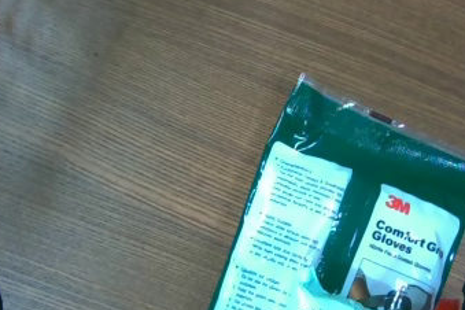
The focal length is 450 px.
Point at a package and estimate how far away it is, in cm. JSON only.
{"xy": [358, 207], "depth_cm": 26.9}
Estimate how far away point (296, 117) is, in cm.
27.9
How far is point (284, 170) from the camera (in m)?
0.27
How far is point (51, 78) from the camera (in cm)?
28.2
